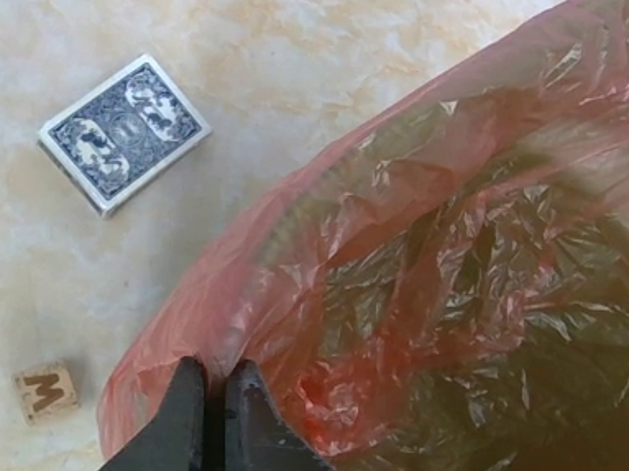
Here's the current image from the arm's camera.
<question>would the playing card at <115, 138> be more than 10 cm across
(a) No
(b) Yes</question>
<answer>(a)</answer>
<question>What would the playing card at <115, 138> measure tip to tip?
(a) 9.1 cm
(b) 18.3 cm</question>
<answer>(a)</answer>
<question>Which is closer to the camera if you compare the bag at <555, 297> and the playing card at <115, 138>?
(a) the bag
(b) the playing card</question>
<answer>(a)</answer>
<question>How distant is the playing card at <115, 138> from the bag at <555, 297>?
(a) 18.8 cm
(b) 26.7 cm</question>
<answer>(b)</answer>
